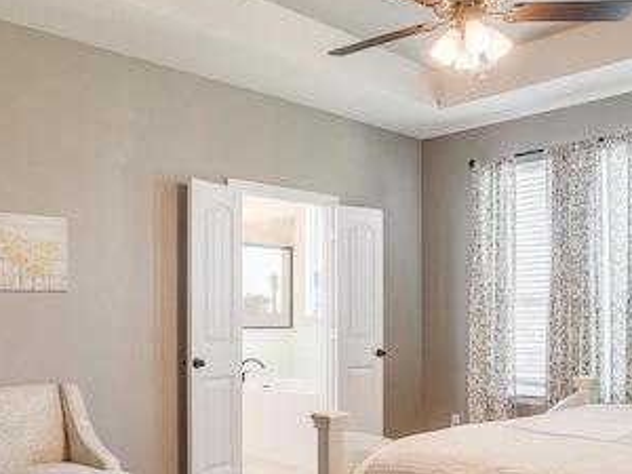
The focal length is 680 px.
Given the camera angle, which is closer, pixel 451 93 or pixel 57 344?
pixel 57 344

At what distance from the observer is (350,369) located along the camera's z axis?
16.9 feet

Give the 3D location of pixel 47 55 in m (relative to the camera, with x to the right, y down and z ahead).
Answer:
(-1.43, -0.95, 3.74)

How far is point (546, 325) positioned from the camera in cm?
495

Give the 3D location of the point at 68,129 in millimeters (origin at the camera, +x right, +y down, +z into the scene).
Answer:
(-1353, -572, 3786)

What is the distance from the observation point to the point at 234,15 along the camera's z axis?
3879 millimetres

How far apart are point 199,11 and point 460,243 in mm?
2931

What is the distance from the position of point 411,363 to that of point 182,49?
3173 mm

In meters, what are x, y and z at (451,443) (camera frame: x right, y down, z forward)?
(0.45, 0.69, 2.22)

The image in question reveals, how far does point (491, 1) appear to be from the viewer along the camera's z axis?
9.08 ft

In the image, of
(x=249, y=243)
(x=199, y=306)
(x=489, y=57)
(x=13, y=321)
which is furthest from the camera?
(x=249, y=243)

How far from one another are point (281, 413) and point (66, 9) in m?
3.45

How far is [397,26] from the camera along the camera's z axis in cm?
442

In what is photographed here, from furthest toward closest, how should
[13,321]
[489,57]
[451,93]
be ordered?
[451,93] > [13,321] > [489,57]

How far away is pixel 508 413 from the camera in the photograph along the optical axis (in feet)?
16.6

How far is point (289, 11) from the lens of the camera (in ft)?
13.7

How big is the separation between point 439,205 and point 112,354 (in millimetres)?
3140

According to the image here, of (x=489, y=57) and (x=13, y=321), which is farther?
(x=13, y=321)

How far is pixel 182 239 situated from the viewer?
168 inches

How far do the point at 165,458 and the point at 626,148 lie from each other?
3597 millimetres

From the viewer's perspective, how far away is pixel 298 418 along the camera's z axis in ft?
17.8

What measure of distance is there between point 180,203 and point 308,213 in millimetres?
2763

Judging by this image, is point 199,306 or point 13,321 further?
point 199,306
